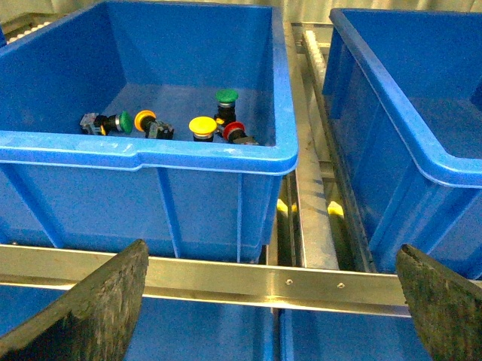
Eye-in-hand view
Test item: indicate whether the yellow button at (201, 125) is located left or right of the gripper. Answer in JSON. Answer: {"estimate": "left"}
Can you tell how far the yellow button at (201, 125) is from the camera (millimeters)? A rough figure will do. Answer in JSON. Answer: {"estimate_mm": 464}
